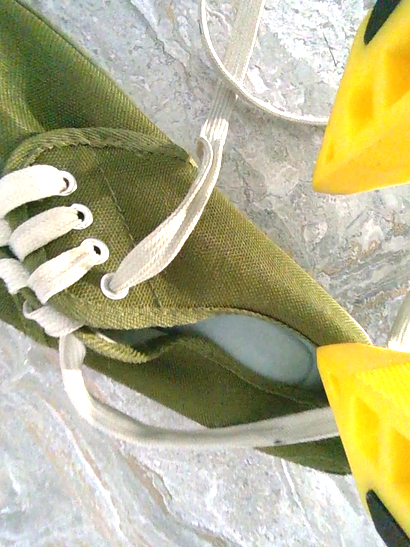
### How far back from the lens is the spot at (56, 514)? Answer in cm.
19.4

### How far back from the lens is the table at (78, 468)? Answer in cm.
18.7

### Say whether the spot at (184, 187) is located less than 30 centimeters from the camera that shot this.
yes

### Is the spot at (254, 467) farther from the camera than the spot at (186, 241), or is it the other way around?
spot at (254, 467)

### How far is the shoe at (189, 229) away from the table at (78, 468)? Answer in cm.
16.9

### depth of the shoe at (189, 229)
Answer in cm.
9.3

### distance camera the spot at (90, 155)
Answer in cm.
10.4

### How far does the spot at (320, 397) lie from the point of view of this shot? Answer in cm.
12.8

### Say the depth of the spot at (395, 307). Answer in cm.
17.3

